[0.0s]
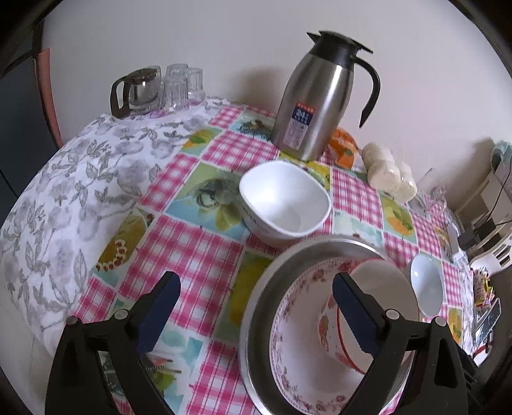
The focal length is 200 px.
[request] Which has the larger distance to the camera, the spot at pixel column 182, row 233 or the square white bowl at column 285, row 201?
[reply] square white bowl at column 285, row 201
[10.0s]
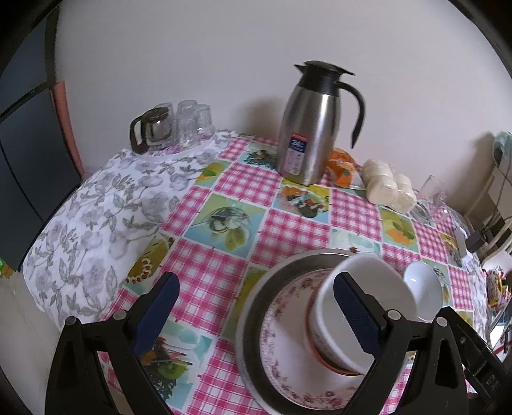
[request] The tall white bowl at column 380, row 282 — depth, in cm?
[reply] 17.0
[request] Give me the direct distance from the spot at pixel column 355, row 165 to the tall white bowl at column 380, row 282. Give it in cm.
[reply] 41.1
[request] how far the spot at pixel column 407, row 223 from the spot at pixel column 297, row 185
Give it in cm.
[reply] 30.4
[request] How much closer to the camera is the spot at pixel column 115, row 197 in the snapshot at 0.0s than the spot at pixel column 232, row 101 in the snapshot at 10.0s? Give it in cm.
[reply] 28.7
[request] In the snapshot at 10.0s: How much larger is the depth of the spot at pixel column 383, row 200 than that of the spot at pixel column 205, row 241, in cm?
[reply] 8.4
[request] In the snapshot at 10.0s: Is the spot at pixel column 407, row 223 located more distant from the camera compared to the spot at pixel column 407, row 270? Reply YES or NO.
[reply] YES
